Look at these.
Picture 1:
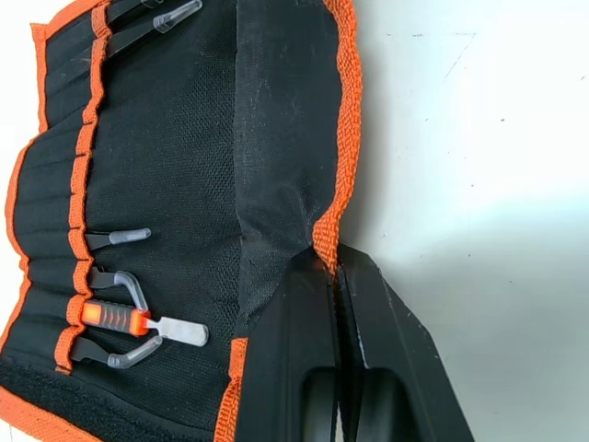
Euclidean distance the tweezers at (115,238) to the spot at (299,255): 96 millimeters.
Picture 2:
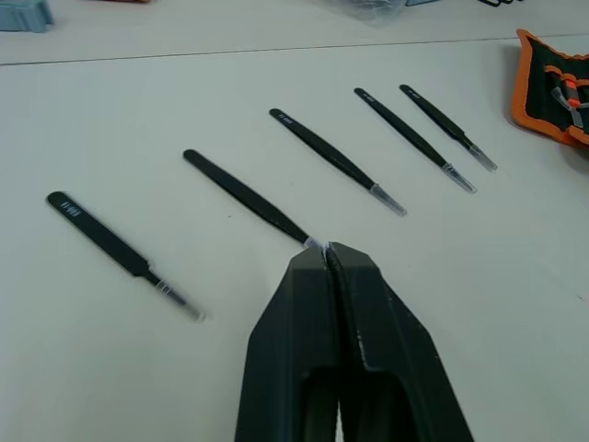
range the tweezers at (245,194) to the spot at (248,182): 19 millimeters.
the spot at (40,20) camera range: 278 millimeters.
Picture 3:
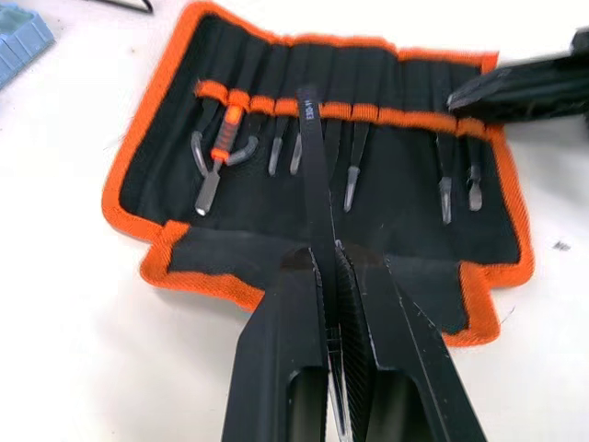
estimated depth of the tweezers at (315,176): 110 millimeters.
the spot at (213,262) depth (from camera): 170 millimeters.
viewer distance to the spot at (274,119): 221 millimeters.
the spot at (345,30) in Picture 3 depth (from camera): 274 millimeters.
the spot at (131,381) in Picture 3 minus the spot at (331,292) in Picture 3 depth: 72 millimeters.
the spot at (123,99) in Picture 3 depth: 247 millimeters.
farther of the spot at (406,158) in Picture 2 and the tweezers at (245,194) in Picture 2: The spot at (406,158) in Picture 2.
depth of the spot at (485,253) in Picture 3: 179 millimeters.
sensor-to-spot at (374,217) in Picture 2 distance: 201 millimeters.
